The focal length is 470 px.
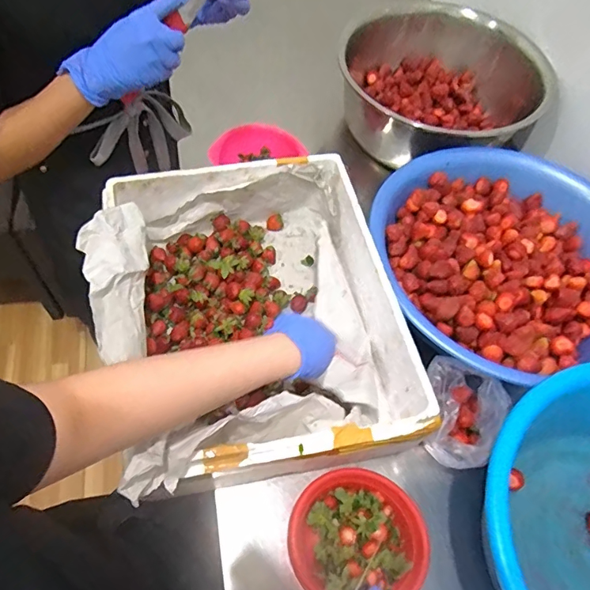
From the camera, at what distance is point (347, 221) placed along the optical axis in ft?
2.29

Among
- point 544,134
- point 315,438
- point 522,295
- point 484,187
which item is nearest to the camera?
point 315,438

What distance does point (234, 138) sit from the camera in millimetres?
820

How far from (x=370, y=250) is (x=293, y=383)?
202mm

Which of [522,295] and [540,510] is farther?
[522,295]

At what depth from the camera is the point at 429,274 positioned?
67.7 centimetres

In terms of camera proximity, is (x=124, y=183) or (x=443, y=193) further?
(x=443, y=193)

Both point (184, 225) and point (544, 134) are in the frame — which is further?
point (544, 134)

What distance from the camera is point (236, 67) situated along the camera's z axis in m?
1.05

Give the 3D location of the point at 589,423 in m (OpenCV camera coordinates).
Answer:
(0.373, 0.167, 0.626)

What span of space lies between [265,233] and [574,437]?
1.690ft

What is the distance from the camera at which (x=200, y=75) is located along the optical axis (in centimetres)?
105.4

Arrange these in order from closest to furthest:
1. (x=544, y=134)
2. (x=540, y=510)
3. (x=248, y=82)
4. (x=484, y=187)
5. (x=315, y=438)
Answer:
(x=315, y=438), (x=540, y=510), (x=484, y=187), (x=544, y=134), (x=248, y=82)

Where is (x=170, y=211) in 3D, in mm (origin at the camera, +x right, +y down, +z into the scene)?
(-189, -124, 701)

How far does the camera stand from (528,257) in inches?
27.73

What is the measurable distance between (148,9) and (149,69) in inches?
2.42

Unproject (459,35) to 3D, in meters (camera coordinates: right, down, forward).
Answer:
(0.283, -0.451, 0.899)

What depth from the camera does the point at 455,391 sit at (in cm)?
60.7

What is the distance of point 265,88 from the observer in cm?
106.0

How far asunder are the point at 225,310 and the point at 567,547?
52.5cm

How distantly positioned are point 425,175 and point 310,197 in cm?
17.6

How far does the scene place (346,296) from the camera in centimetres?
66.2

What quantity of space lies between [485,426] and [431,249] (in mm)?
255
